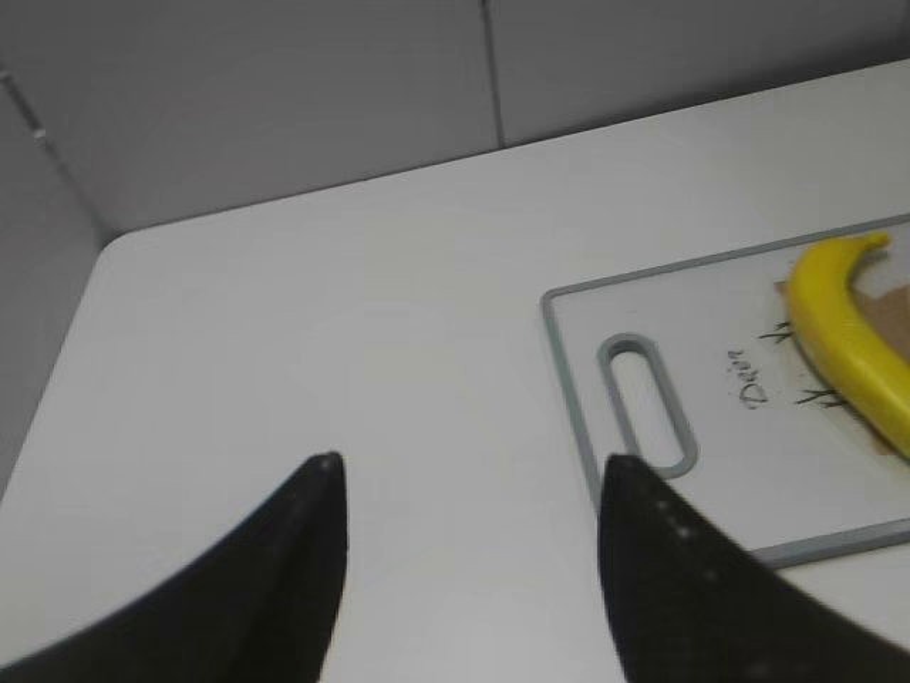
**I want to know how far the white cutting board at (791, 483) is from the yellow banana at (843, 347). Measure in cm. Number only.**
8.4

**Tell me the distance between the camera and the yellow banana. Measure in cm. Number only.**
40.4

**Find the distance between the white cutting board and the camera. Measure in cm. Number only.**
39.1

